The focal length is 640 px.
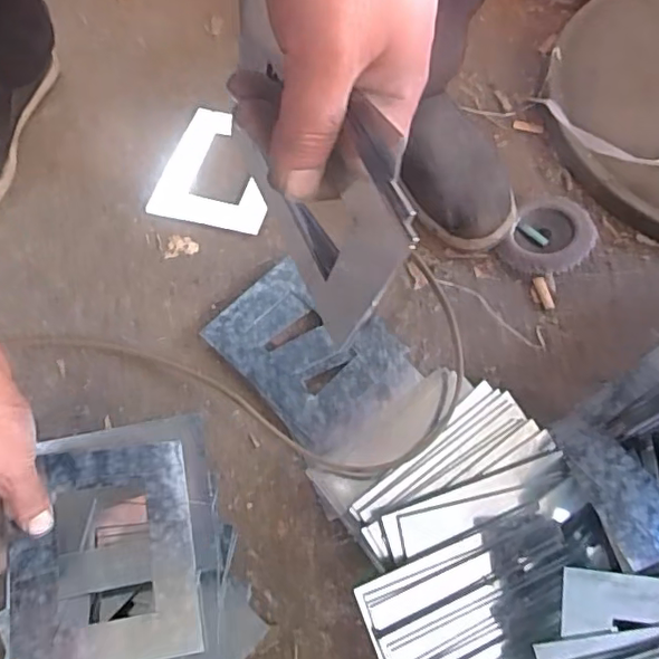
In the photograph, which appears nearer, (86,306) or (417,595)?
(417,595)

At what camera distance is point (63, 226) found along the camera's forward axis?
2.177 feet

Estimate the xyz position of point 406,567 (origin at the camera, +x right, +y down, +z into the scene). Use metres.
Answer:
(0.055, 0.171, 0.460)

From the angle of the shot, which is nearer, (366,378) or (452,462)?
(452,462)

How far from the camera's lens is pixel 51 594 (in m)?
0.418

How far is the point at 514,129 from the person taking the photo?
0.710 meters

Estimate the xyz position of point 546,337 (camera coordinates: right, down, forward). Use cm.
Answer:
(20.2, 0.8, 60.0)

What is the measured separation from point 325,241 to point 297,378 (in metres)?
0.271

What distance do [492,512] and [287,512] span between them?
0.163 meters

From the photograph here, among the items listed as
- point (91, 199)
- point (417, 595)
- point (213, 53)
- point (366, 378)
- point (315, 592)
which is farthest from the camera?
point (213, 53)

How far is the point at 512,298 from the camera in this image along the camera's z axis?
616 millimetres

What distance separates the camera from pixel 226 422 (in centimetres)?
56.0

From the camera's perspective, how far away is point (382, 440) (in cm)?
54.4

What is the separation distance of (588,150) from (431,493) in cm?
39.9

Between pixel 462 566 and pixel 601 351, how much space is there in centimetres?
24.9

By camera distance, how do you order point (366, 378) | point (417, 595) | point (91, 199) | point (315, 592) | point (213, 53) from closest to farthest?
point (417, 595)
point (315, 592)
point (366, 378)
point (91, 199)
point (213, 53)

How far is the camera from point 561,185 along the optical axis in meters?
0.674

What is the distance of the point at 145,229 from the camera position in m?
0.655

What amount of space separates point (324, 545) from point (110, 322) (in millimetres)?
291

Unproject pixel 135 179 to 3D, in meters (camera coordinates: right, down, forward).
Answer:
(-0.208, -0.161, 0.684)

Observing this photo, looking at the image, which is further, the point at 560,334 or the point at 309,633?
the point at 560,334

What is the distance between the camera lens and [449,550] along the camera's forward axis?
469 mm

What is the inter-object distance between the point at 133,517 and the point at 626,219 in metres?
0.539
